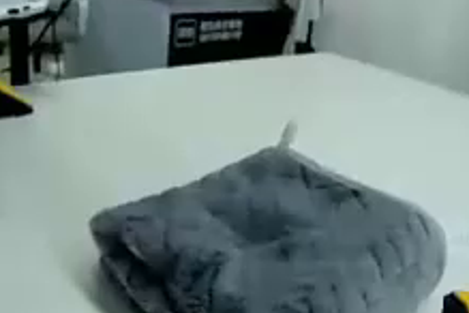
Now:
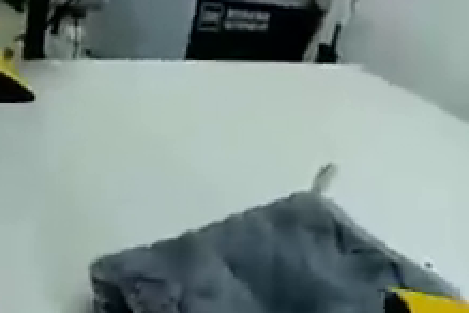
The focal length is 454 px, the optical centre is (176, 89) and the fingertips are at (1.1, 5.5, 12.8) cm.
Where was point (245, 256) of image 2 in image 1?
[223, 202]
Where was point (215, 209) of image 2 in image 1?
[196, 173]
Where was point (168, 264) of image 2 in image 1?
[153, 208]
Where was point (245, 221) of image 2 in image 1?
[220, 176]
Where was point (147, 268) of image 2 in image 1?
[136, 212]
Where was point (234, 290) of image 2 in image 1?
[215, 227]
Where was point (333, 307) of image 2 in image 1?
[303, 232]
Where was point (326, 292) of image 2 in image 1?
[296, 222]
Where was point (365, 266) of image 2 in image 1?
[330, 198]
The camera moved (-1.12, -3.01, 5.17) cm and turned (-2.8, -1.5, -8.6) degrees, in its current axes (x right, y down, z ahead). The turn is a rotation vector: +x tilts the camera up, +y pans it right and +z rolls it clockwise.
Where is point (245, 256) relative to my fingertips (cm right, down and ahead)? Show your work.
Match in image 1: (223, 202)
Lens distortion: too large to triangulate
Depth ≈ 23.8 cm
Right of the camera ≈ 3.8 cm
Down from the camera ≈ 9.2 cm
From the fingertips = (right, down, depth) - fingertips = (3.8, 9.2, 23.8) - (1.1, 5.5, 12.8) = (2.7, 3.7, 11.0) cm
Between the fingers? no
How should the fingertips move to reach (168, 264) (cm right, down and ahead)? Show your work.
Match in image 1: (153, 208)
Lens distortion: too large to triangulate
Depth ≈ 21.0 cm
Right of the camera ≈ -0.4 cm
Down from the camera ≈ 8.5 cm
From the fingertips = (right, down, depth) - fingertips = (-0.4, 8.5, 21.0) - (1.1, 5.5, 12.8) = (-1.5, 3.0, 8.2) cm
Between the fingers? no
